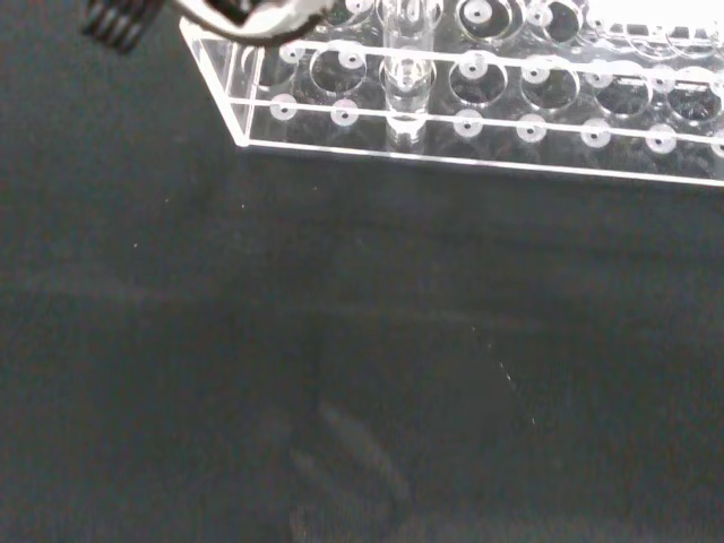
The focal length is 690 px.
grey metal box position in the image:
Not found
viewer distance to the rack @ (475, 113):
26.4 centimetres
